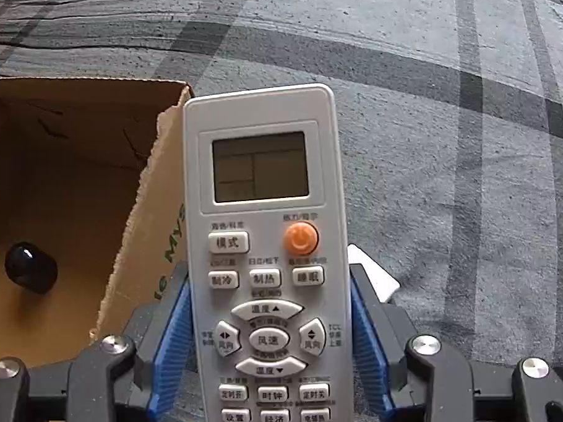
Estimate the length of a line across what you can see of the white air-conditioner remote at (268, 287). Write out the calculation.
Actual span ≈ 4.3 cm
Opposite edges: (192, 292), (348, 283)
Apparent span = sqrt((348 - 192)^2 + (292 - 283)^2) = 156 px
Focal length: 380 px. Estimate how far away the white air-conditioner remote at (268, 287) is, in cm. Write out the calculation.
Distance = focal length * actual span / apparent span = 380 * 4.3 / 156 = 10.5 cm
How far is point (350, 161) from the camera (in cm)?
33.2
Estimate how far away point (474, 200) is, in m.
0.304
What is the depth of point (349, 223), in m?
0.305
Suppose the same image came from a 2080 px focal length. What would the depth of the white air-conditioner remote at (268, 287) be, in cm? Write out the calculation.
Distance = focal length * actual span / apparent span = 2080 * 4.3 / 156 = 57.3 cm
